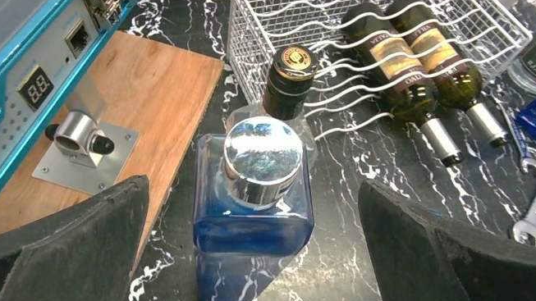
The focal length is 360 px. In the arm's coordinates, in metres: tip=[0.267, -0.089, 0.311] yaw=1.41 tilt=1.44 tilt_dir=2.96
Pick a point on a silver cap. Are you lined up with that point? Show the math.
Silver cap: pixel (263, 148)
Spot straight below the gripper: (252, 185)
Offset right in the picture: about 0.004 m
Offset up in the picture: about 0.016 m
Picture right, in the arm's axes = (cos(yaw), sin(yaw)) = (cos(1.41), sin(1.41)) = (0.160, 0.987)
Picture up, in the arm's axes = (-sin(yaw), cos(yaw)) = (-0.987, 0.160)
Move = offset right * picture right + offset up * picture up = 0.004 * (0.160, 0.987) + 0.016 * (-0.987, 0.160) = (-0.015, 0.007) m
Target = tip + move = (0.267, -0.089) + (-0.015, 0.007) = (0.252, -0.082) m
Length of the move = sqrt((-0.015)^2 + 0.007^2) = 0.017 m
Lined up (within 0.02 m)? 0.017 < 0.02, so yes
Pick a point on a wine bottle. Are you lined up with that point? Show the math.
Wine bottle: pixel (410, 98)
Spot straight below the gripper: (252, 185)
Offset right in the picture: about 0.258 m
Offset up in the picture: about 0.264 m
Picture right, in the arm's axes = (cos(yaw), sin(yaw)) = (cos(1.41), sin(1.41)) = (0.160, 0.987)
Picture up, in the arm's axes = (-sin(yaw), cos(yaw)) = (-0.987, 0.160)
Move = offset right * picture right + offset up * picture up = 0.258 * (0.160, 0.987) + 0.264 * (-0.987, 0.160) = (-0.219, 0.297) m
Target = tip + move = (0.267, -0.089) + (-0.219, 0.297) = (0.048, 0.208) m
Length of the move = sqrt((-0.219)^2 + 0.297^2) = 0.369 m
Lined up (within 0.02 m)? 0.369 >= 0.02, so no
